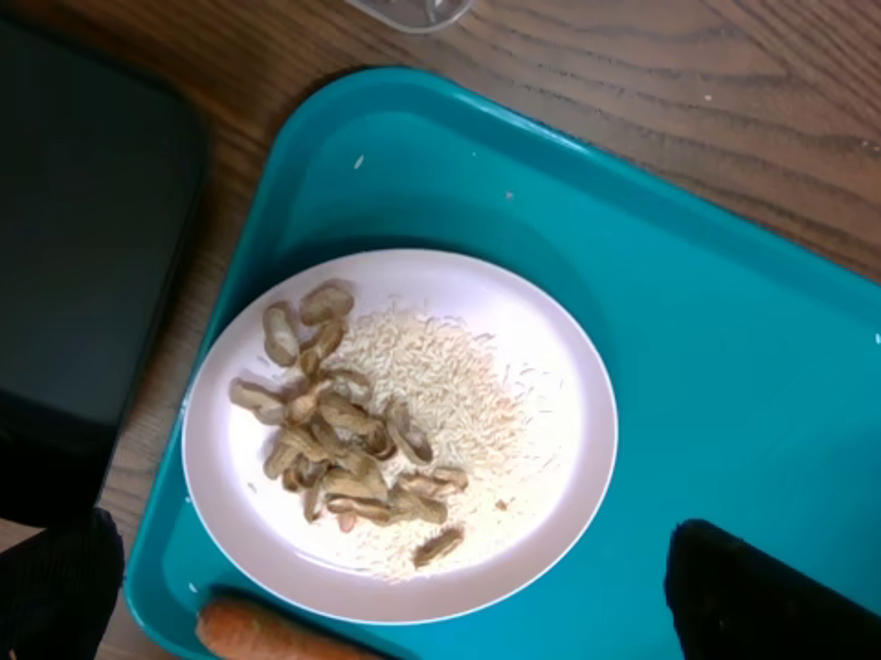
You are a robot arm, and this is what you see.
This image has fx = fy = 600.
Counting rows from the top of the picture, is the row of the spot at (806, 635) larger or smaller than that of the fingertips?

Larger.

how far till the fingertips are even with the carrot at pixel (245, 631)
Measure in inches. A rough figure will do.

5 inches.

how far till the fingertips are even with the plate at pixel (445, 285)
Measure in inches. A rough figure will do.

6 inches.

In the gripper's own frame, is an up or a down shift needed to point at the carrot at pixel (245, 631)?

Down.

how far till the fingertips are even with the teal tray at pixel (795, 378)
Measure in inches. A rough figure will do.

7 inches.

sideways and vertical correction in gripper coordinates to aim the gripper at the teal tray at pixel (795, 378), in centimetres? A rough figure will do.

19 centimetres right, 7 centimetres down.

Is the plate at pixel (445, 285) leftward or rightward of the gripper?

Right.

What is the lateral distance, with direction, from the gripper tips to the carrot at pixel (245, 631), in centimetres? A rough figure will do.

7 centimetres left.

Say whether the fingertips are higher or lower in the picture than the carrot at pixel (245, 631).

Higher.

